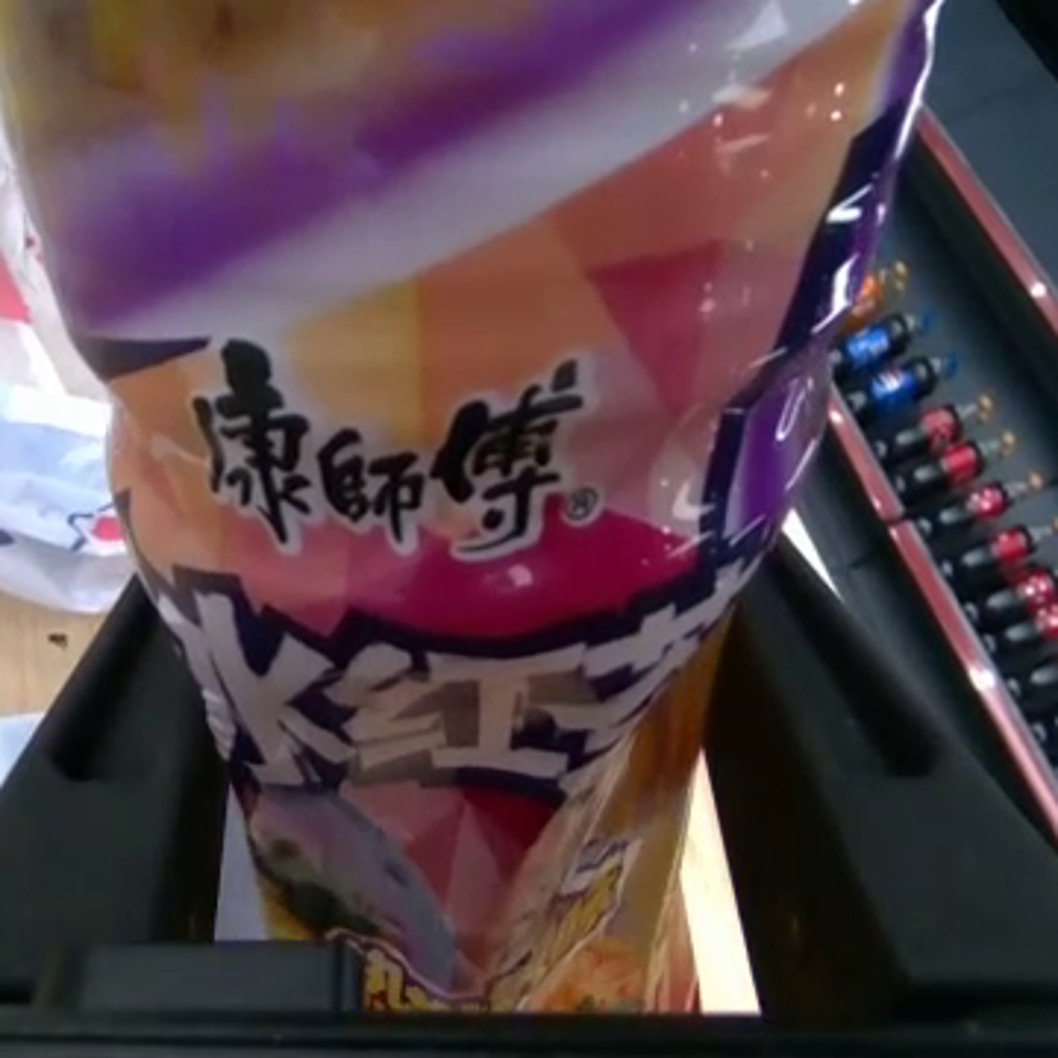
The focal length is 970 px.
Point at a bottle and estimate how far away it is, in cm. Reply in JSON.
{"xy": [938, 474], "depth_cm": 169.9}
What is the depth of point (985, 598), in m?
1.614
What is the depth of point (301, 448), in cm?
6.1
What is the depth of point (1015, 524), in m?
1.635
